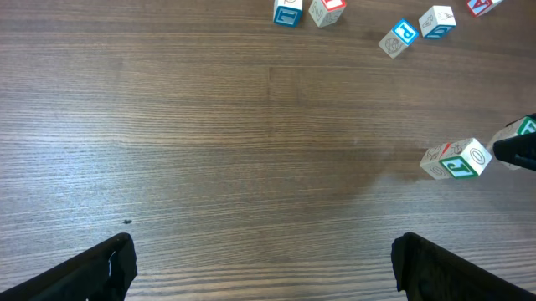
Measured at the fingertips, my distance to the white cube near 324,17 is 0.325 m.
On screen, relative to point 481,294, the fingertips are higher.
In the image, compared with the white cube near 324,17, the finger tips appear lower.
